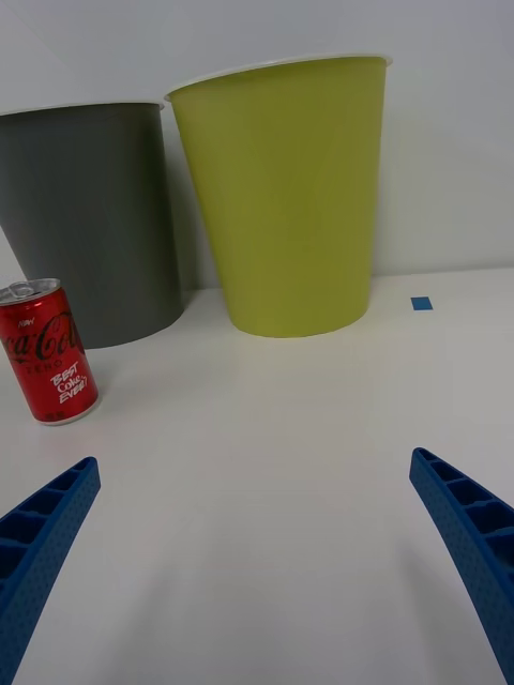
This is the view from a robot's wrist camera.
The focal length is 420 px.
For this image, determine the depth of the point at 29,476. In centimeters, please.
27.7 centimeters or so.
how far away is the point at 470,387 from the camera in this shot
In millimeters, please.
303 millimeters.
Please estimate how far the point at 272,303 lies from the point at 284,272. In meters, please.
Roughly 0.034 meters.
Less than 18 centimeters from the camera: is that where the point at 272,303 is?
no
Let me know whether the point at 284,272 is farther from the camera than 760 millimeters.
no
